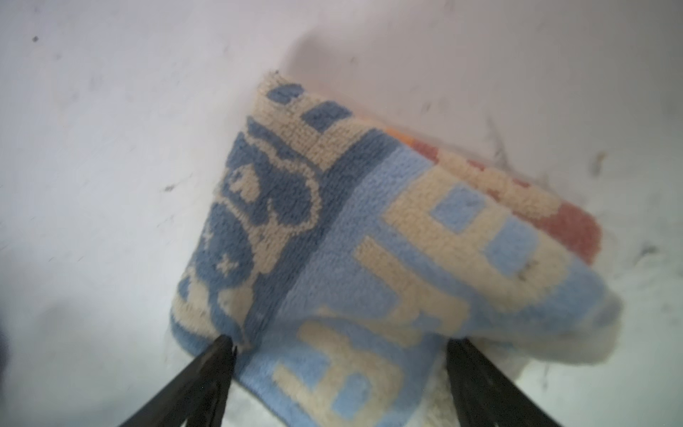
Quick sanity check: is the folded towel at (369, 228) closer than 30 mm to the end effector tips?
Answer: no
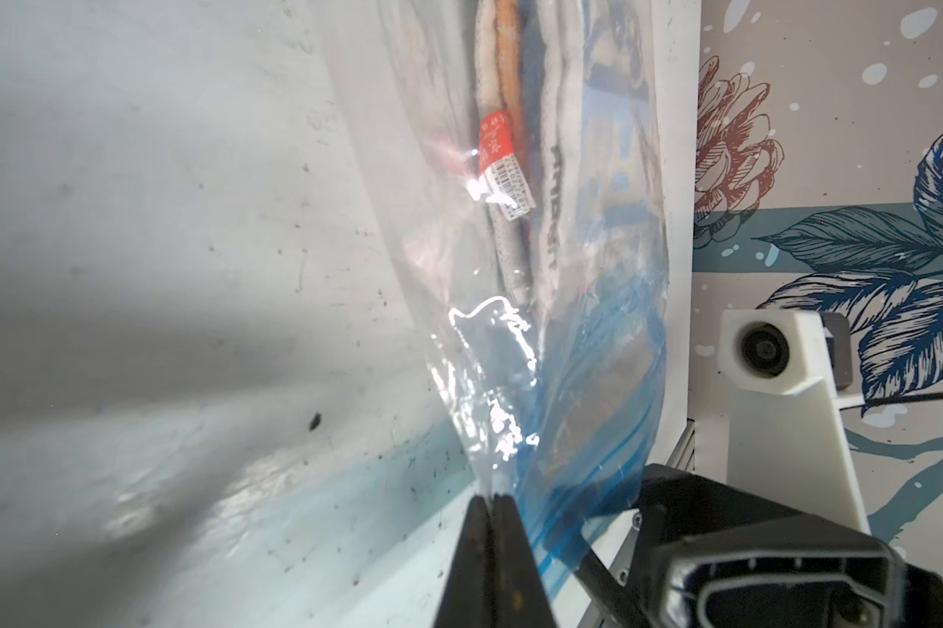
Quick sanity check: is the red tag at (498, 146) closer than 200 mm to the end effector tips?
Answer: yes
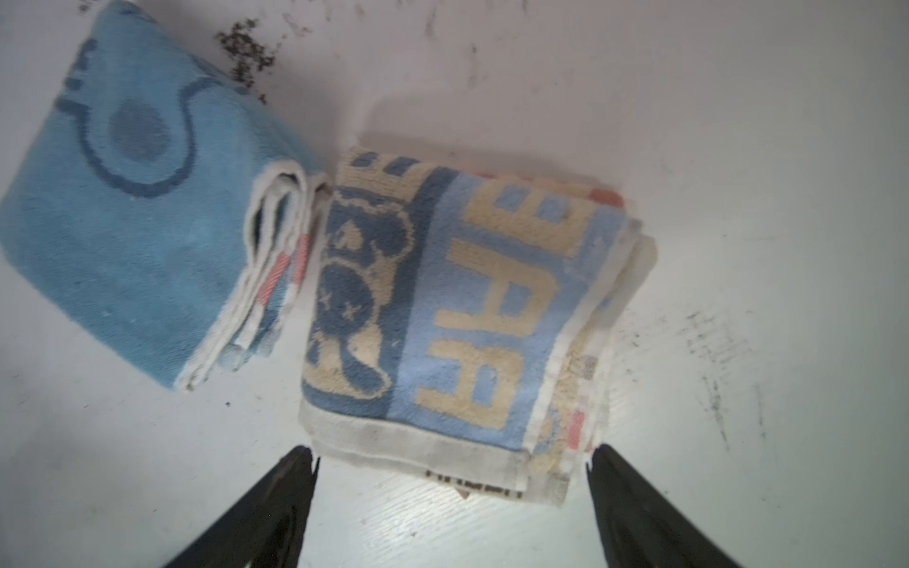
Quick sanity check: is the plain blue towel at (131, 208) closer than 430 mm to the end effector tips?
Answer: yes
